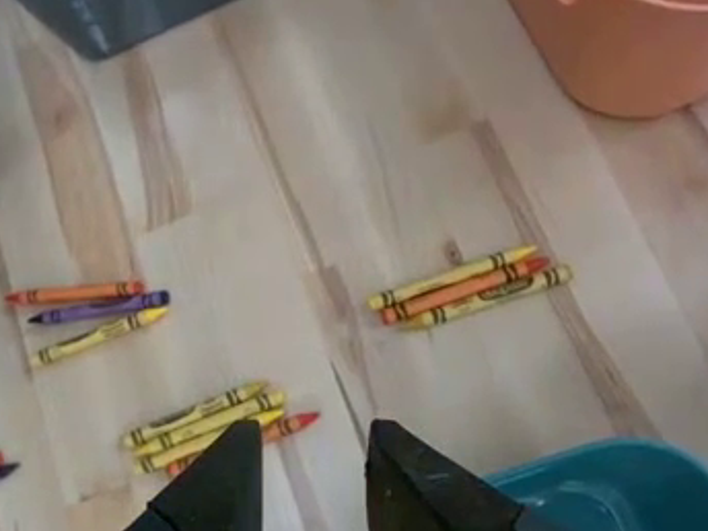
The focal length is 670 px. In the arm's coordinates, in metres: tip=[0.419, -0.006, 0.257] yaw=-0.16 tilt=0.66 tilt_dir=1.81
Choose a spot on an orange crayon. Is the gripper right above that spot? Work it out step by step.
Orange crayon: at (517, 270)
Where the gripper would land: (425, 494)
Gap right in the image ≈ 0.054 m
Gap up in the image ≈ 0.114 m
Image right, in the arm's axes = (cos(yaw), sin(yaw)) = (cos(-0.16), sin(-0.16)) = (0.987, -0.159)
Image up, in the arm's axes = (-sin(yaw), cos(yaw)) = (0.159, 0.987)
Move = gap right × image right + gap up × image up = 0.054 × (0.987, -0.159) + 0.114 × (0.159, 0.987) = (0.071, 0.104) m
Goal = tip + move = (0.419, -0.006) + (0.071, 0.104) = (0.490, 0.098) m
Distance to move = √(0.071² + 0.104²) = 0.126 m
Lined up (within 0.02 m)? 0.126 ≥ 0.02, so no
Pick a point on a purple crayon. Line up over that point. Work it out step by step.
Purple crayon: at (155, 299)
Where the gripper would land: (425, 494)
Gap right in the image ≈ -0.150 m
Gap up in the image ≈ 0.113 m
Image right, in the arm's axes = (cos(yaw), sin(yaw)) = (cos(-0.16), sin(-0.16)) = (0.987, -0.159)
Image up, in the arm's axes = (-sin(yaw), cos(yaw)) = (0.159, 0.987)
Move = gap right × image right + gap up × image up = -0.150 × (0.987, -0.159) + 0.113 × (0.159, 0.987) = (-0.130, 0.135) m
Goal = tip + move = (0.419, -0.006) + (-0.130, 0.135) = (0.289, 0.129) m
Distance to move = √((-0.130)² + 0.135²) = 0.187 m
Lined up already (within 0.02 m)? 0.187 ≥ 0.02, so no
